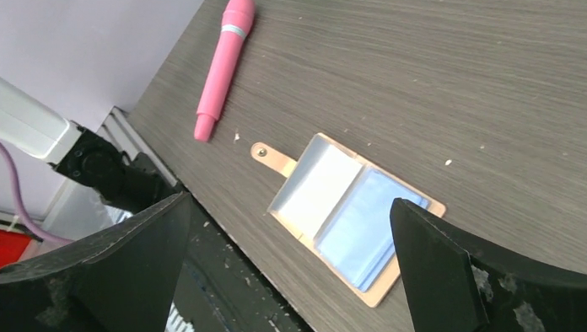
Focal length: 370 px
depth at pixel (585, 73): 274 mm
depth at the flat tan leather-like card holder seen at (272, 159): 409 mm
depth at pixel (234, 286): 400 mm
depth at pixel (220, 186): 474 mm
